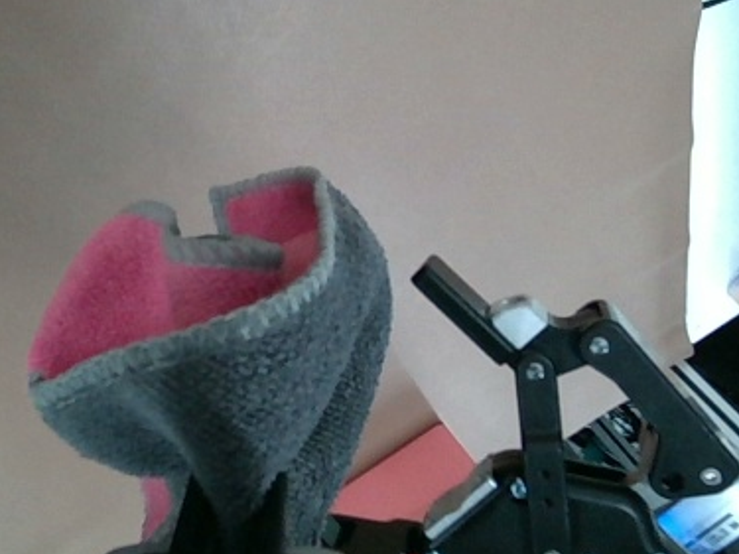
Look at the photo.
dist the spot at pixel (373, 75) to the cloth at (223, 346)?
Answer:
0.478 m.
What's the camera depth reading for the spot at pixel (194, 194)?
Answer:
0.568 m.
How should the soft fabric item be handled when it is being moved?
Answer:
It should be held firmly and lifted clear of the mechanical joints so that it does not become snagged.
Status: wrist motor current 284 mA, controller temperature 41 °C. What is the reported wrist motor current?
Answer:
The reported wrist motor current is 284 mA.
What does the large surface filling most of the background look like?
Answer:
A plain, beige surface
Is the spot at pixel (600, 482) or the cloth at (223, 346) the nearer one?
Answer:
The cloth at (223, 346).
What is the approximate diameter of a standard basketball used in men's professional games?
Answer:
About 24 centimetres
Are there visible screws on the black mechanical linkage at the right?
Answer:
Yes, several silver screws are visible on the black linkage.
